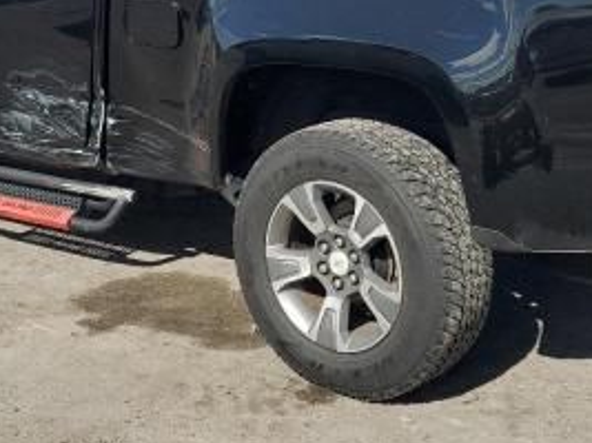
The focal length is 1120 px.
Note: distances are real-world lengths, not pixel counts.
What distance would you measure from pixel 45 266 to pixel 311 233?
173cm

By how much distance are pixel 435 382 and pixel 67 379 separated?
1206mm

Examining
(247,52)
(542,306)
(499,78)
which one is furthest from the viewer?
(542,306)

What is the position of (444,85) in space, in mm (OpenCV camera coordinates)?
(414, -379, 3097)

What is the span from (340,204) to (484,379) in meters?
0.76

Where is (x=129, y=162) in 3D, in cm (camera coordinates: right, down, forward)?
(-60, -21, 408)

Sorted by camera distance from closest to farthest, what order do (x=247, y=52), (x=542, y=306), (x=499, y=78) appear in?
(x=499, y=78) < (x=247, y=52) < (x=542, y=306)

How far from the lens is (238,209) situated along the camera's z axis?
3.68 m

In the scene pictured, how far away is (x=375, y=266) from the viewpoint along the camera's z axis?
3.49 metres

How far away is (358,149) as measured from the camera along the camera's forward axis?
3.31 meters

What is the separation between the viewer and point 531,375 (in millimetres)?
3756

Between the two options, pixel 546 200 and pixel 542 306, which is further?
pixel 542 306

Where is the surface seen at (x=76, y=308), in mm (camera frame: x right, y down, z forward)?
(-845, 332, 4432)

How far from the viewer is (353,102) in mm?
3713

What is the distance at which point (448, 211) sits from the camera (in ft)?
10.6

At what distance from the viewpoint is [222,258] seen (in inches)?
198

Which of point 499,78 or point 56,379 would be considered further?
point 56,379

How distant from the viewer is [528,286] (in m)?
4.54

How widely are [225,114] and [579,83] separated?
1284 mm

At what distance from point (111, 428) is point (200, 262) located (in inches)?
62.6

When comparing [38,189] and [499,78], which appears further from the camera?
[38,189]

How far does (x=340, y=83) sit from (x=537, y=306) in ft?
4.31

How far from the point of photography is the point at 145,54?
12.7ft
